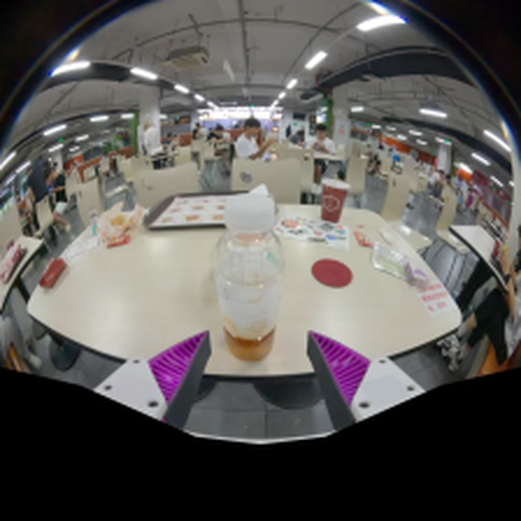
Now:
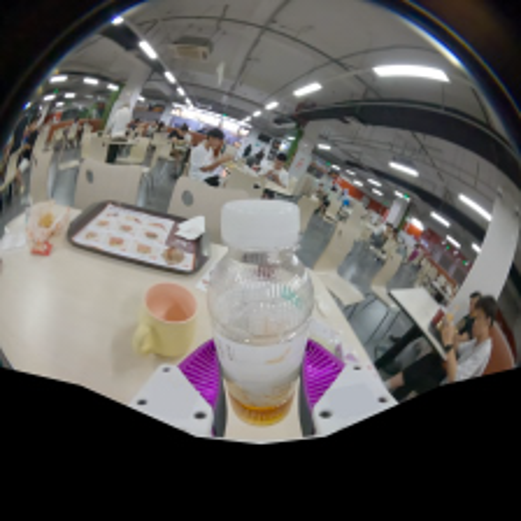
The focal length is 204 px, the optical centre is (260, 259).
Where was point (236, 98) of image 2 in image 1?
[255, 87]
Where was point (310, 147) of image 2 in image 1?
[345, 113]
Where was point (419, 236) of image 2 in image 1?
[470, 180]
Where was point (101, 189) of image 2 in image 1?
[163, 191]
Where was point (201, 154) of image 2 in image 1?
[245, 144]
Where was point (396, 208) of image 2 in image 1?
[443, 154]
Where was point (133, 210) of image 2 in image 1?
[200, 195]
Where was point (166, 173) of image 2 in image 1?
[217, 172]
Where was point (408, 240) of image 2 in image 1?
[461, 186]
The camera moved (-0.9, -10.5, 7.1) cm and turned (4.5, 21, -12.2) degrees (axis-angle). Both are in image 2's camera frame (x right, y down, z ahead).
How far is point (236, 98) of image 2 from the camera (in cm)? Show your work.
Same point in image 1: (255, 87)
Lens distortion: too large to triangulate
Estimated depth ≈ 556.7 cm
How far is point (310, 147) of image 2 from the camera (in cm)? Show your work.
Same point in image 1: (345, 113)
Lens distortion: too large to triangulate
Estimated depth ≈ 615.8 cm
